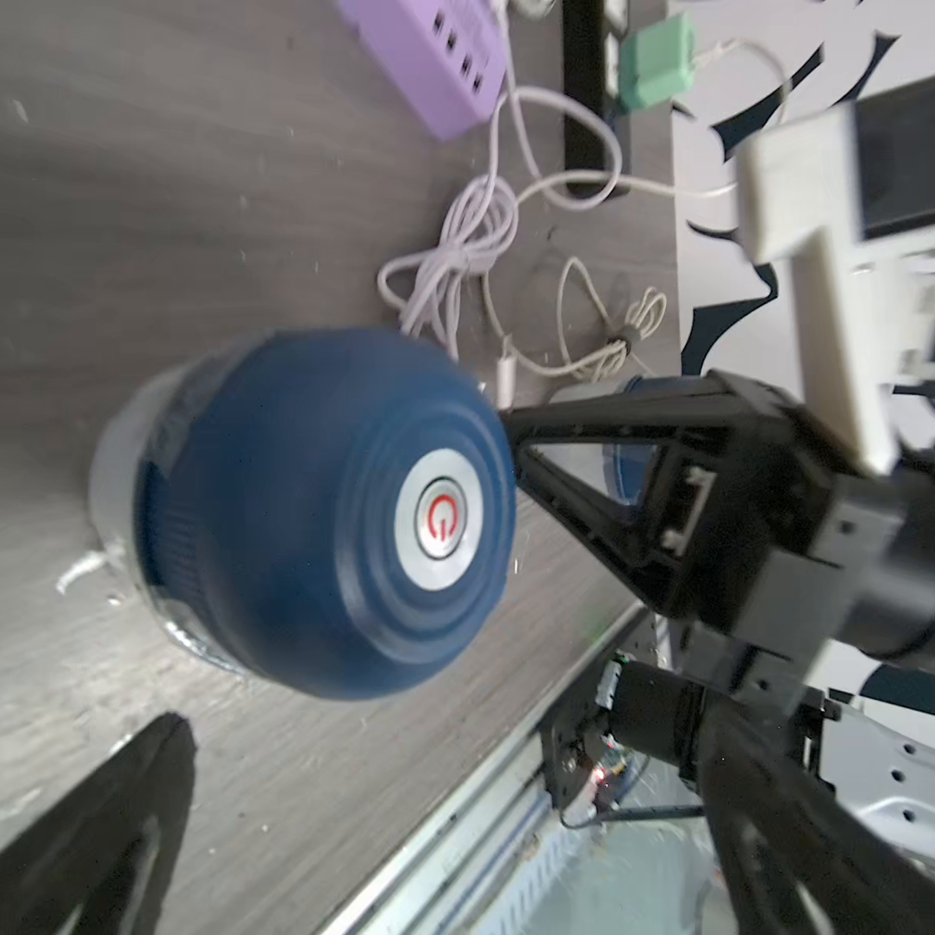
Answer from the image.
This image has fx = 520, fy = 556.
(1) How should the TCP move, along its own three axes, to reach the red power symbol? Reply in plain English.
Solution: The red power symbol is 0.2 cm right, 2.9 cm up and 3.3 cm forward.
